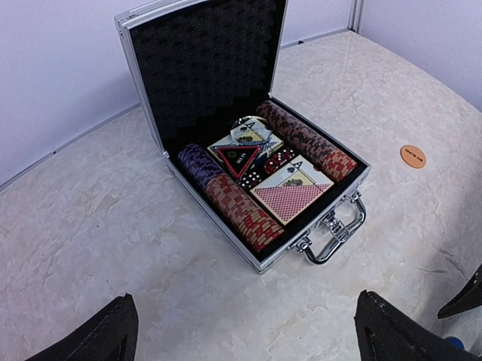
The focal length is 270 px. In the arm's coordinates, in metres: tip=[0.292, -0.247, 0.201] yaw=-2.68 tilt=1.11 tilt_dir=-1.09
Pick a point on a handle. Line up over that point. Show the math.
Handle: pixel (342, 232)
Where the gripper would land: (253, 339)
Error right in the image ≈ 0.112 m
Error up in the image ≈ 0.114 m
Image right, in the arm's axes = (cos(yaw), sin(yaw)) = (cos(-2.68), sin(-2.68)) = (-0.895, -0.445)
Image up, in the arm's axes = (-sin(yaw), cos(yaw)) = (0.445, -0.895)
Move = error right × image right + error up × image up = 0.112 × (-0.895, -0.445) + 0.114 × (0.445, -0.895) = (-0.050, -0.152) m
Target = tip + move = (0.292, -0.247) + (-0.050, -0.152) = (0.242, -0.399) m
Length of the move = √((-0.050)² + (-0.152)²) = 0.160 m
Lined up before the move (within 0.02 m)? 0.160 ≥ 0.02, so no
